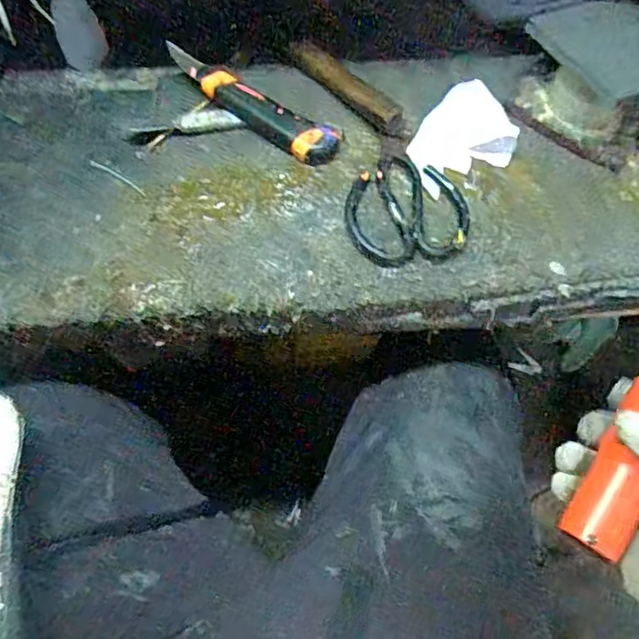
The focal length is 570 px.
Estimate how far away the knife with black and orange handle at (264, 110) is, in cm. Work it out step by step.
Endpoints: (168, 50), (340, 144)
True size ≈ 17.6 cm
Size in pixels = √((340 − 168)² + (144 − 50)²) = 196 px
Distance from the camera = focal length × true size ÷ size in pixels = 570 × 17.6 ÷ 196 = 51.2 cm
